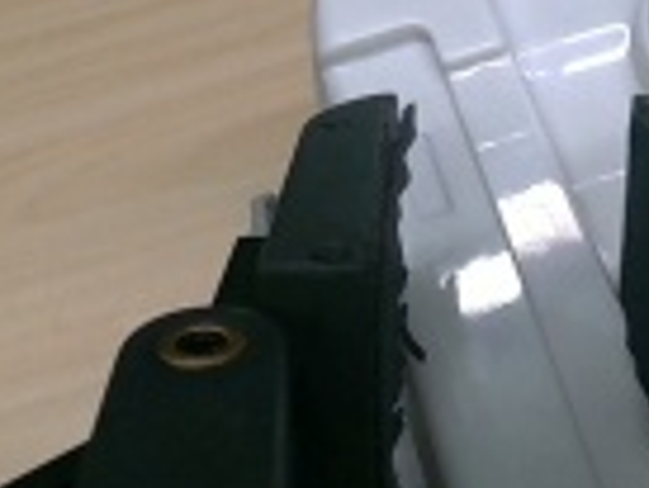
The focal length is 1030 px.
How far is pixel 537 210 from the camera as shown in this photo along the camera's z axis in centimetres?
11.9

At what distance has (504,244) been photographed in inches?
4.57

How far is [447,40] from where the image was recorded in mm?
141

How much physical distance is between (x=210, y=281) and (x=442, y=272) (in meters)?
0.16

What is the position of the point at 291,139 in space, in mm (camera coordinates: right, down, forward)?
(-9, -29, 284)

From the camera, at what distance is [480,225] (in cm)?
11.8

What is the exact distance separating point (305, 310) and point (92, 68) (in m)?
0.25

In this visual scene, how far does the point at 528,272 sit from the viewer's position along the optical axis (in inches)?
4.44

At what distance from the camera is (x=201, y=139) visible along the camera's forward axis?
0.29m

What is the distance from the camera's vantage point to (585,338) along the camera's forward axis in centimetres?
10.5

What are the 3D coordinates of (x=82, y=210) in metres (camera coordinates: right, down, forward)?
(-0.065, -0.010, 0.287)

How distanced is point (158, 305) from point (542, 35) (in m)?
0.14

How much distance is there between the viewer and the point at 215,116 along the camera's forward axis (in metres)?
0.29

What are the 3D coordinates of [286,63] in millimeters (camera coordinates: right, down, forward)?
(-11, -53, 297)

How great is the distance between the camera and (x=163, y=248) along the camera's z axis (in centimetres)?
27.6
